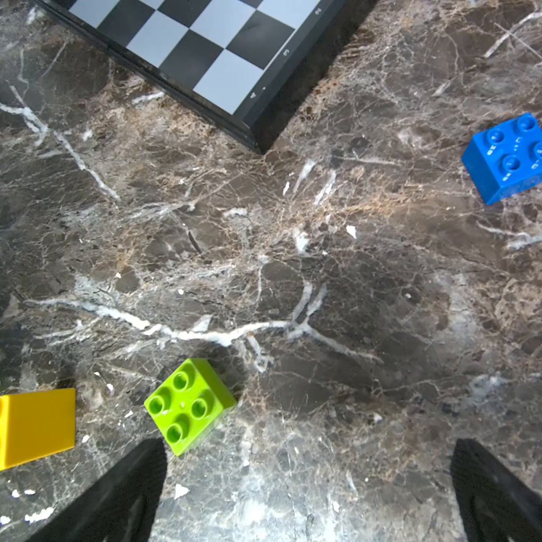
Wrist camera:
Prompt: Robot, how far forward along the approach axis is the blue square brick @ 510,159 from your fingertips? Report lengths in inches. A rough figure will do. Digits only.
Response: 4

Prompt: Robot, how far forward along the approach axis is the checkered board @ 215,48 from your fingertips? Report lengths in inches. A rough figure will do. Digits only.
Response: 7

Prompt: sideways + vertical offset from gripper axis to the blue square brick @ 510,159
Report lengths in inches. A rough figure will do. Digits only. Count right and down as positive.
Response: [4, -3]

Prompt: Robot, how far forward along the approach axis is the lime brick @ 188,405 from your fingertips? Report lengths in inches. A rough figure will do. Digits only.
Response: 2

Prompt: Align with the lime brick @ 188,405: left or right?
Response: left

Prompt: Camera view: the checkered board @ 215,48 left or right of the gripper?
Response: left

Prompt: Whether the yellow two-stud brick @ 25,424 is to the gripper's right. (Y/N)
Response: N

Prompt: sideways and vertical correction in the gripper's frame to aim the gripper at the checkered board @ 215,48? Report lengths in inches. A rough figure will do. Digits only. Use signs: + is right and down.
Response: [-2, -5]

